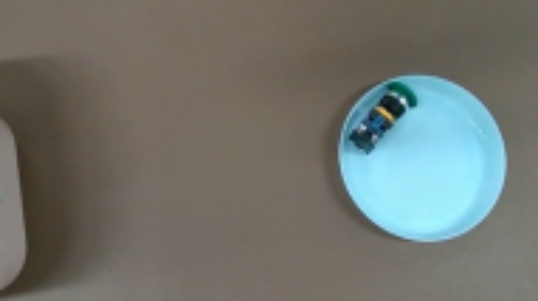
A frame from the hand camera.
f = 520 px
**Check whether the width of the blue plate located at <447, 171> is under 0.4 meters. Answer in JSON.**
{"estimate": true}

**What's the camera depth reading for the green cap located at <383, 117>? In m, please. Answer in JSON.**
{"estimate_m": 0.544}

